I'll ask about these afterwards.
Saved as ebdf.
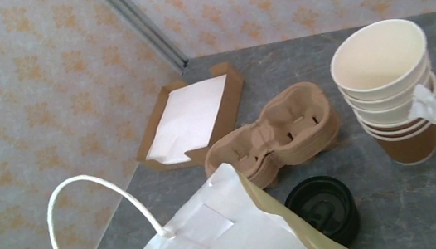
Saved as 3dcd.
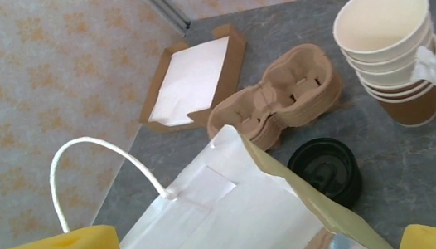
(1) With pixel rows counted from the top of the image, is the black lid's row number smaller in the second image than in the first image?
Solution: yes
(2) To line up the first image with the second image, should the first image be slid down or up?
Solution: up
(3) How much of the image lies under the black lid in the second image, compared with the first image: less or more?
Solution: more
